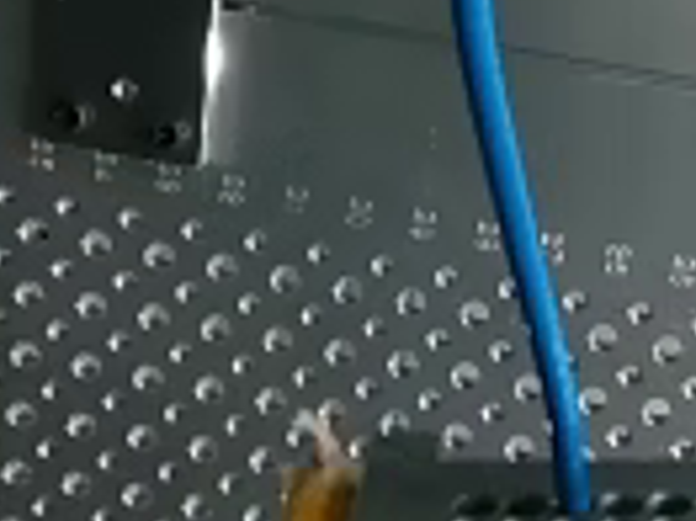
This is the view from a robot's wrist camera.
**Question:** Estimate how far from the lens point (x=571, y=140) is.
**Answer:** From the look of it, point (x=571, y=140) is 46.6 centimeters from the camera.

**Question:** From where this photo was taken, how far away is point (x=61, y=497)?
**Answer:** The range from the camera to point (x=61, y=497) is 53.6 centimeters.

**Question:** For this image, determine the depth of point (x=337, y=236).
**Answer:** The camera is separated from point (x=337, y=236) by 49.2 centimeters.

**Question:** In three-dimensional space, how far apart are point (x=571, y=140) and point (x=215, y=124)?
**Answer:** The distance separating point (x=571, y=140) and point (x=215, y=124) is roughly 10.8 centimeters.

**Question:** So how far is point (x=162, y=417) from point (x=337, y=295)?
**Answer:** The distance separating point (x=162, y=417) and point (x=337, y=295) is roughly 7.2 centimeters.

